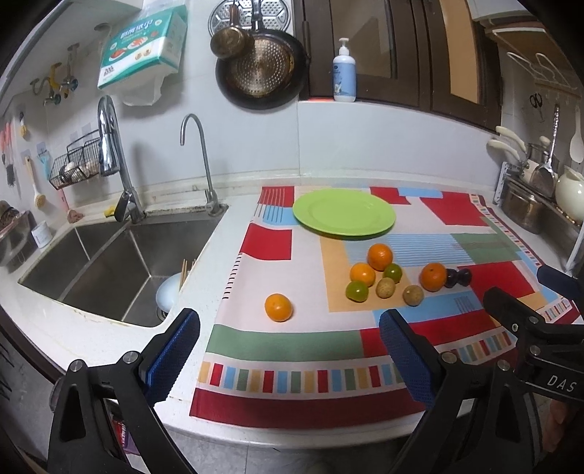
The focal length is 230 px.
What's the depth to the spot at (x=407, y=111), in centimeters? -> 45.2
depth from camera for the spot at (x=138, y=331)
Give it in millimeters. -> 236
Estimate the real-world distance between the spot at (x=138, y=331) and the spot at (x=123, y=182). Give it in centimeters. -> 47.1
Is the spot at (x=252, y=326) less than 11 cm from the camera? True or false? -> false
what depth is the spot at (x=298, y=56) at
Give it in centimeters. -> 37.2
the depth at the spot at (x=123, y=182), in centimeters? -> 48.7
